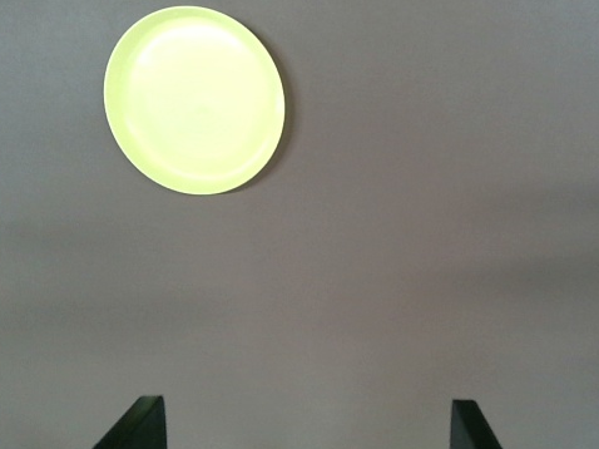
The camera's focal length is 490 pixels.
the yellow plate width, estimated	18.4 cm
the yellow plate range from camera	50.1 cm
